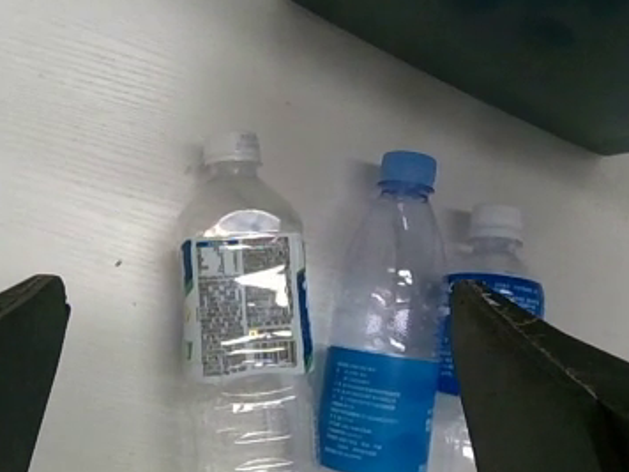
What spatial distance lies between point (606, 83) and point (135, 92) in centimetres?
26.3

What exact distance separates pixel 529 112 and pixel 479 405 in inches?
14.11

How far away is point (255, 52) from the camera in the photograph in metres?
0.421

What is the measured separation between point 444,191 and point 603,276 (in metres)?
0.131

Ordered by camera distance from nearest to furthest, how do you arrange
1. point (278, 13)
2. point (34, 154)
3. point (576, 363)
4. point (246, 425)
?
point (576, 363)
point (246, 425)
point (34, 154)
point (278, 13)

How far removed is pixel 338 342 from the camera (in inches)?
15.21

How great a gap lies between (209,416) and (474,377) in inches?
9.07

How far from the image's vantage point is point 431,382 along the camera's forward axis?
0.380 m

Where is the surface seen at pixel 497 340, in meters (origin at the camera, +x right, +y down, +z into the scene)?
(0.031, 0.018, 0.119)

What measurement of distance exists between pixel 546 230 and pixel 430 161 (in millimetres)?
120

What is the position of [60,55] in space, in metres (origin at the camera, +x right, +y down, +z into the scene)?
(-0.145, -0.103, 0.386)

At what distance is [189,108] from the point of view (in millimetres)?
406

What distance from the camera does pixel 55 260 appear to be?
14.83 inches

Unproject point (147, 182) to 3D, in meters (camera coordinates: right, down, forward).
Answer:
(-0.096, -0.031, 0.395)

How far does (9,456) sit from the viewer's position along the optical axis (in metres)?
0.119

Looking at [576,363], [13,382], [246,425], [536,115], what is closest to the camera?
[576,363]

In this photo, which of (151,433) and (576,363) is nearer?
(576,363)

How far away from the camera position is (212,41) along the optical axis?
1.357ft

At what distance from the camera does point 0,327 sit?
0.114 metres

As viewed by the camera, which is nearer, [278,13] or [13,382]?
[13,382]

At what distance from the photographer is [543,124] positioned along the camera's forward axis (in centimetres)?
46.6

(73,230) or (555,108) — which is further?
(555,108)

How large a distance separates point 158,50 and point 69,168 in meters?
0.087
